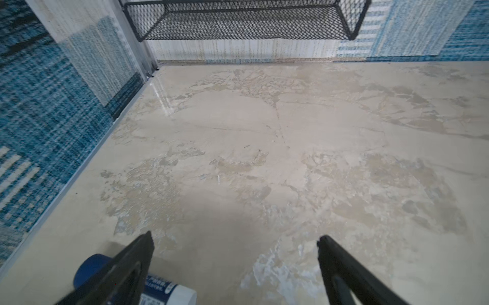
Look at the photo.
Which way is the blue-capped bottle at <166, 290>, left or right of the gripper jaws?
left
The blue-capped bottle at <166, 290> relative to the end effector axis, up/down, as seen from the wrist camera?
5.7 cm down
Quick one: depth of the blue-capped bottle at <166, 290>?
~12.5 cm
